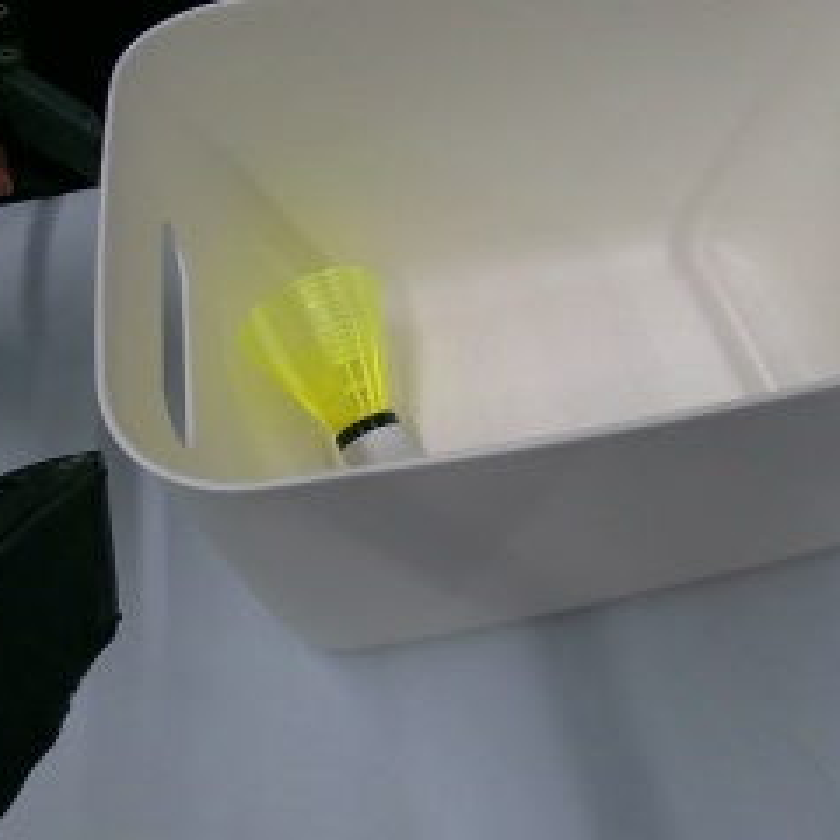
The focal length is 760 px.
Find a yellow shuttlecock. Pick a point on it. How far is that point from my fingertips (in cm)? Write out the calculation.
Where the fingertips would meet: at (468, 464), depth ~ 11.2 cm
Yellow shuttlecock: at (327, 358), depth ~ 29.6 cm
Forward = object depth - fingertip depth = 29.6 - 11.2 = 18.4 cm
Right of the fingertips ~ -4.0 cm
Down from the fingertips ~ -3.0 cm
Distance = sqrt(forward**2 + right**2 + down**2) = sqrt(18.4**2 + (-4.0)**2 + (-3.0)**2) = 19.1 cm
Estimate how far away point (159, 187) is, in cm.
24.6
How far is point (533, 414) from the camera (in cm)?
32.5
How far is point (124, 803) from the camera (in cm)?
25.8
